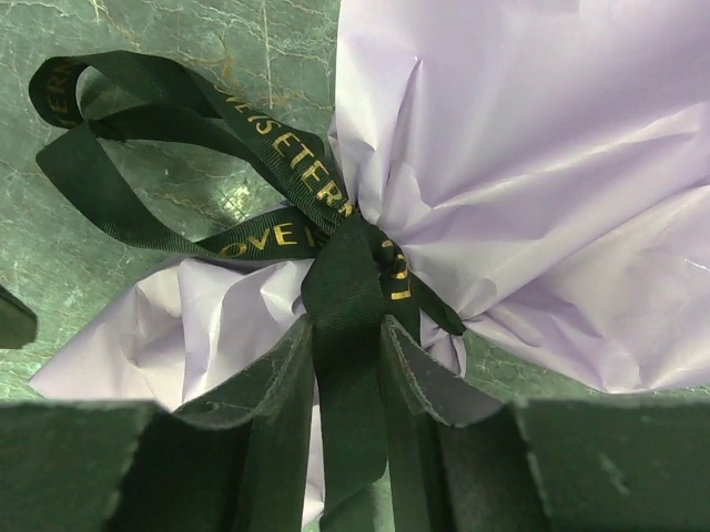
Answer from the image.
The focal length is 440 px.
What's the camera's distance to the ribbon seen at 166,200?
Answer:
20.3 centimeters
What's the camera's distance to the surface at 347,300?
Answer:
13.7 centimeters
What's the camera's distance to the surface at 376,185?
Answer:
15.4 centimeters
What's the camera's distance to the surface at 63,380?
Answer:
15.7 centimeters
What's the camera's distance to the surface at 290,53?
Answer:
20.1 centimeters
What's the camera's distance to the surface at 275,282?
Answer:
14.5 centimeters
